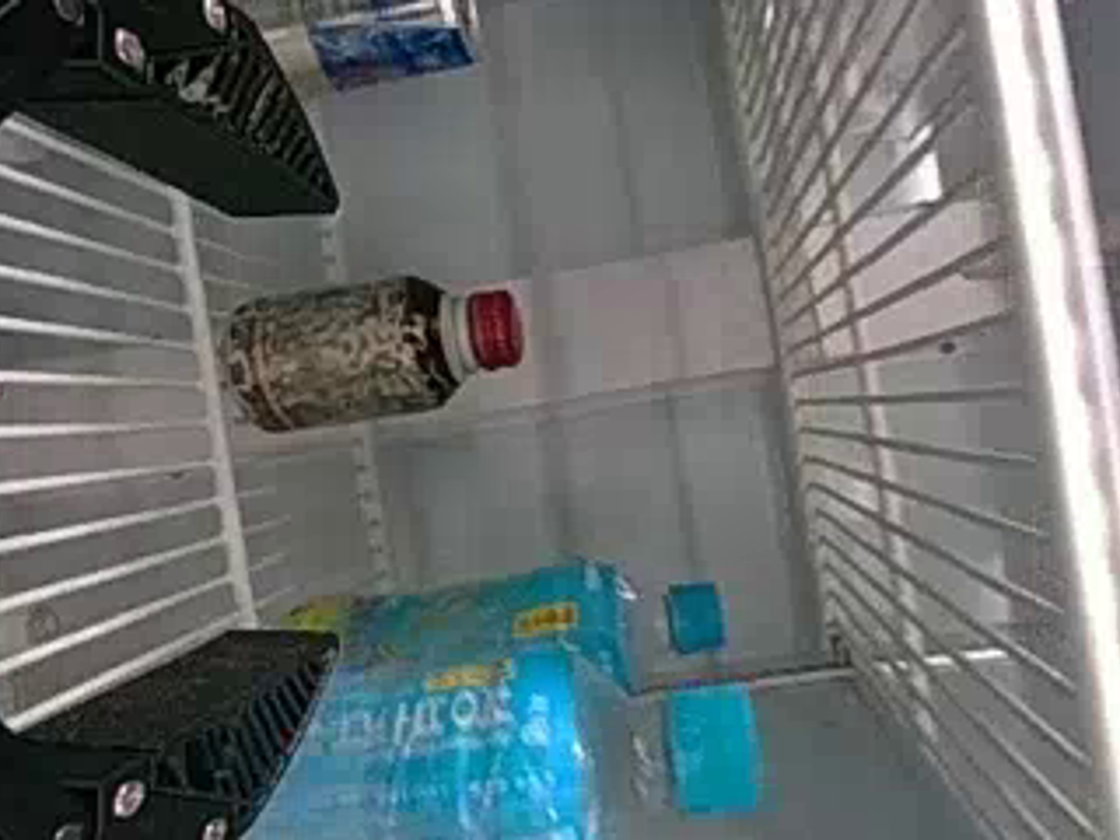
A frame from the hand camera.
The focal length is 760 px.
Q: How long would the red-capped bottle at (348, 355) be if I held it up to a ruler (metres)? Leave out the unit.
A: 0.130
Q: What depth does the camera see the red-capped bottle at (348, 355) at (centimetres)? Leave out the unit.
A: 33.2
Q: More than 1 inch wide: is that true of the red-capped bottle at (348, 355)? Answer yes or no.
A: yes
